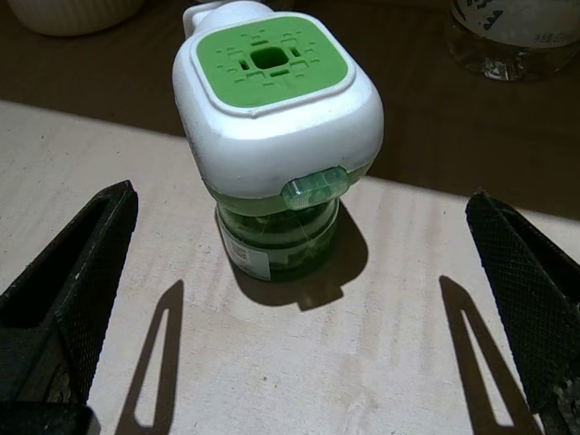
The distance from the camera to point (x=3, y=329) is 67mm.
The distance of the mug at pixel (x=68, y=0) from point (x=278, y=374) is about 241mm.
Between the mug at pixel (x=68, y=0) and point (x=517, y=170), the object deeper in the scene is the mug at pixel (x=68, y=0).
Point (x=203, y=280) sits 163mm from the camera.
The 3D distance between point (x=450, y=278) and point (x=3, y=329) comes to 142mm.
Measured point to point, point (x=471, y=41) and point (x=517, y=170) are 74mm apart.
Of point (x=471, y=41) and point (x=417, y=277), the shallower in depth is point (x=417, y=277).
